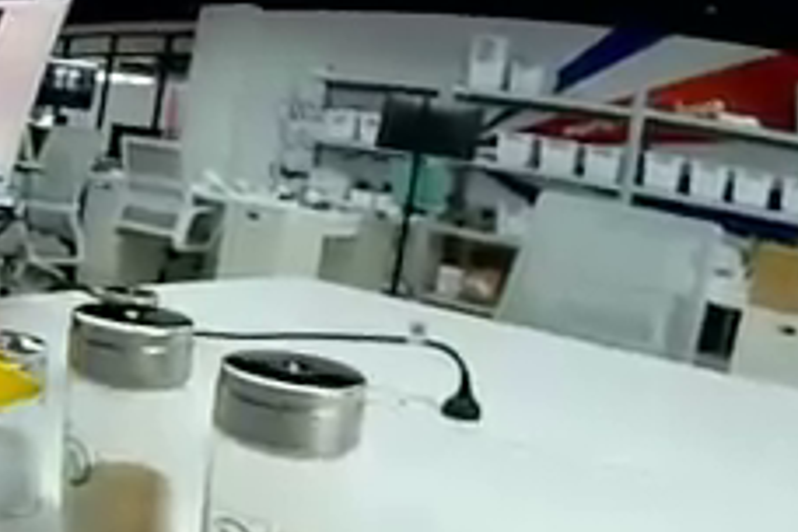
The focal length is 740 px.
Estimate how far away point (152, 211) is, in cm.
394.2
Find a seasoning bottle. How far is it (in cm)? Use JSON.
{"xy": [131, 421], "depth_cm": 28.8}
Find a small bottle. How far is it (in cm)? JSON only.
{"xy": [292, 411], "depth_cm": 24.4}
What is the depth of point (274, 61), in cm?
571.1
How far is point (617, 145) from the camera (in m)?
5.143
